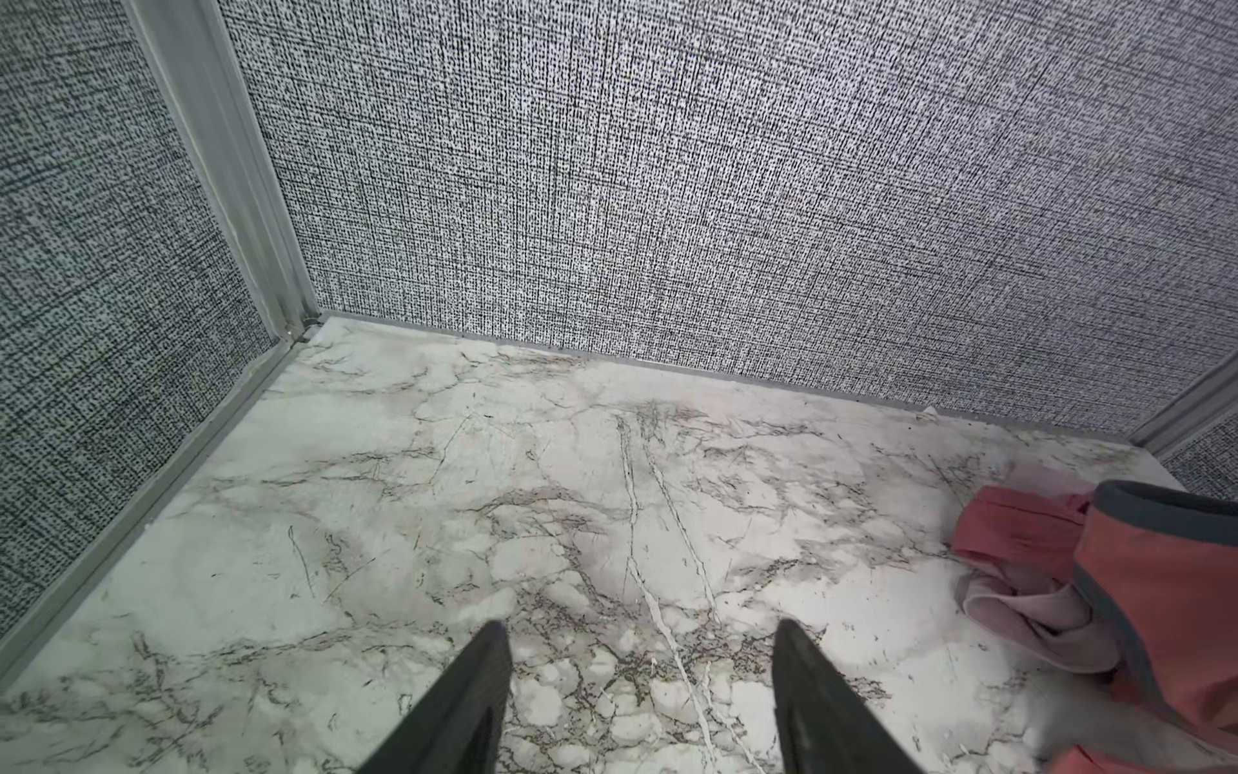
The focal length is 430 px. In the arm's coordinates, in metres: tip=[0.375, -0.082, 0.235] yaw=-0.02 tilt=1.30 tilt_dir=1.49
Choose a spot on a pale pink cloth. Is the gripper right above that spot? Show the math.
Pale pink cloth: at (1033, 611)
Where the gripper would land: below the image
Gap right in the image ≈ 0.374 m
Gap up in the image ≈ 0.111 m
Image right, in the arm's axes = (cos(yaw), sin(yaw)) = (cos(-0.02), sin(-0.02)) = (1.000, -0.020)
Image up, in the arm's axes = (-sin(yaw), cos(yaw)) = (0.020, 1.000)
Move = gap right · image right + gap up · image up = 0.374 · (1.000, -0.020) + 0.111 · (0.020, 1.000) = (0.376, 0.104) m
Goal = tip + move = (0.375, -0.082) + (0.376, 0.104) = (0.751, 0.022) m
Length of the move = √(0.376² + 0.104²) = 0.390 m
Lined up (within 0.02 m)? 0.390 ≥ 0.02, so no
